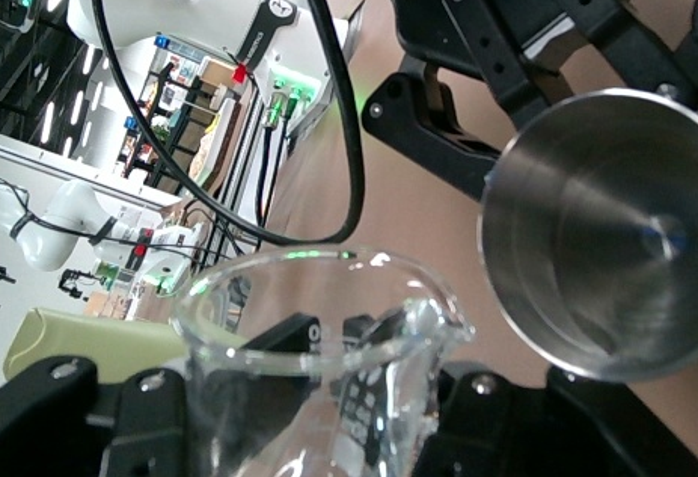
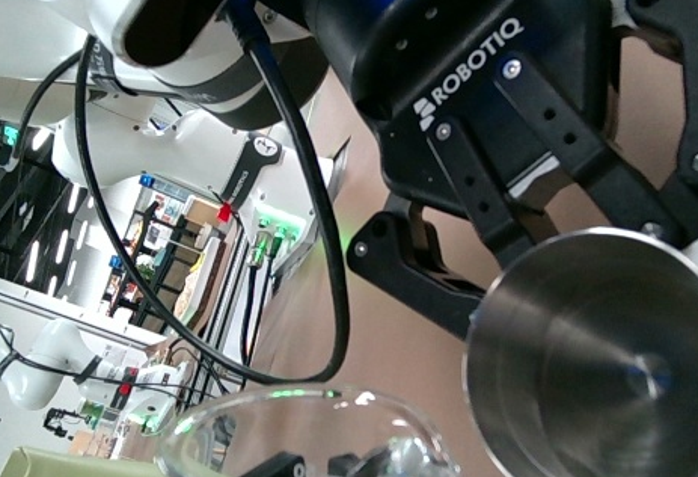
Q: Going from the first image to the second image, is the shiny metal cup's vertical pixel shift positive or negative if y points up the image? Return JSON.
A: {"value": "negative"}
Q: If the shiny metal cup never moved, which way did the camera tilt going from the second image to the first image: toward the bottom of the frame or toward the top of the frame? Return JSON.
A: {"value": "toward the bottom of the frame"}
